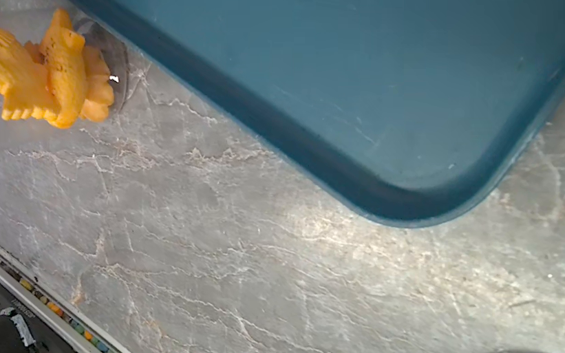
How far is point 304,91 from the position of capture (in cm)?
20.1

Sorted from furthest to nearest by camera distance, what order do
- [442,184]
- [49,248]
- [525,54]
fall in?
[49,248]
[442,184]
[525,54]

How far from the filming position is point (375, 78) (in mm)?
184

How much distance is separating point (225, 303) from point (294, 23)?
14.4cm

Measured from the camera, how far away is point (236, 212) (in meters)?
0.24

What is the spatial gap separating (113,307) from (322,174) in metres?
0.23

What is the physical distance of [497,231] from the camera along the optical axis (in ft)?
0.58

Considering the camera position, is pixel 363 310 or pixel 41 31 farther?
pixel 41 31

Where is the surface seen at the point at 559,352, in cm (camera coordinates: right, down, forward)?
(9.1, 5.7, 17.4)

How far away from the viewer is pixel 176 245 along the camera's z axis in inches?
10.82

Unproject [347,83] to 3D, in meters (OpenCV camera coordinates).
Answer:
(0.022, -0.032, 0.191)

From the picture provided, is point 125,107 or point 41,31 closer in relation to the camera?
point 41,31

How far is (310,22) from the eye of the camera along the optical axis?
19.3 centimetres

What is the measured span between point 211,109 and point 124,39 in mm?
58

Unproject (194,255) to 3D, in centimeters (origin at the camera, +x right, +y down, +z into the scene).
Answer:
(-5.3, 4.4, 26.8)

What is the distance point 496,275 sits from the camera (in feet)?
0.59

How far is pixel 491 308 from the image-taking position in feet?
0.60

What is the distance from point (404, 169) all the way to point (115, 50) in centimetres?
17.6

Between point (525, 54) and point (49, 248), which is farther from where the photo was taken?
point (49, 248)

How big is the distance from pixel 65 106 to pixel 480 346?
0.22 meters

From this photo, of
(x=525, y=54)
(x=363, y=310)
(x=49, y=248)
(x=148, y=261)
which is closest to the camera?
(x=525, y=54)

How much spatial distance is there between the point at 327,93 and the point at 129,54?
0.13 m

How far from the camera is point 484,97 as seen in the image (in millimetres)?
167
